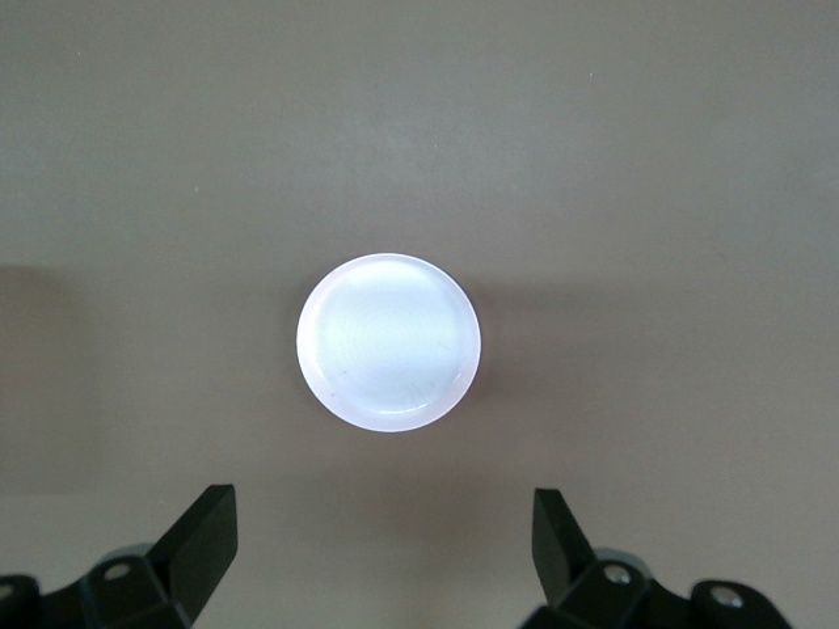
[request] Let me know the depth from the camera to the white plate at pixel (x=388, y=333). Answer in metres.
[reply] 0.527
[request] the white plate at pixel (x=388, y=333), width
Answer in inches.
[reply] 7.4
